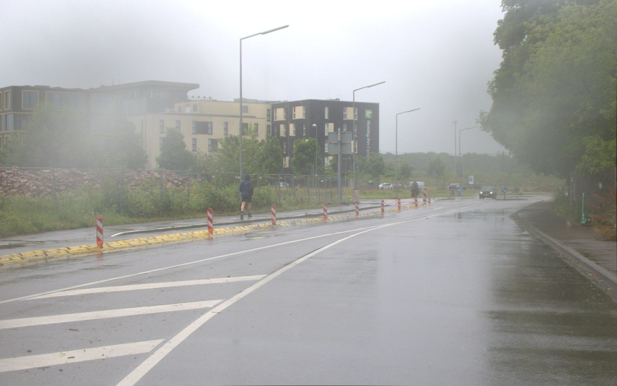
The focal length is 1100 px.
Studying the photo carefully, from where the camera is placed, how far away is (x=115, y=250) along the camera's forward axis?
81.4ft

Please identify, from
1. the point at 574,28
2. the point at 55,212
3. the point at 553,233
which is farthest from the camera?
the point at 574,28

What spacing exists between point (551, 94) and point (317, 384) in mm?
39334

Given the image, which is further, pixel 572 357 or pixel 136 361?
pixel 572 357

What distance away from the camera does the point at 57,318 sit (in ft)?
38.1

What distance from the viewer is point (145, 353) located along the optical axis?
31.6 ft

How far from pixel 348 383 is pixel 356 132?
2577 inches

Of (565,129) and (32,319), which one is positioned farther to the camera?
(565,129)

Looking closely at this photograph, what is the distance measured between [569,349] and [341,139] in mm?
63565

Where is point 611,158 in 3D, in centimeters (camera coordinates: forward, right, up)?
(3679, 1019, 102)

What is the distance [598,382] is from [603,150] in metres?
28.9

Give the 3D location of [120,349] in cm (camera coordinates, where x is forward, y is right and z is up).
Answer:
(977, -164, -142)

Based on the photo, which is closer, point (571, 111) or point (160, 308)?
point (160, 308)

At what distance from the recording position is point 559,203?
5597 cm

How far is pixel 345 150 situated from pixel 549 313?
60788 millimetres

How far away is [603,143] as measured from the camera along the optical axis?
36532mm

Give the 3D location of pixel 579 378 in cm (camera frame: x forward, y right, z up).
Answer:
(885, 220, -151)

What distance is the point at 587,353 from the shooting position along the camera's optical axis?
10184 mm

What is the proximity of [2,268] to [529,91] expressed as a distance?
29910mm

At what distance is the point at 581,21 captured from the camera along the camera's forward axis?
4114 centimetres

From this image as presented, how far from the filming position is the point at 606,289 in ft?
53.3

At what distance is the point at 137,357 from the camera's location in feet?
31.1

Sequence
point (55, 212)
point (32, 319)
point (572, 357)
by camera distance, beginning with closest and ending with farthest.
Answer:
point (572, 357) → point (32, 319) → point (55, 212)
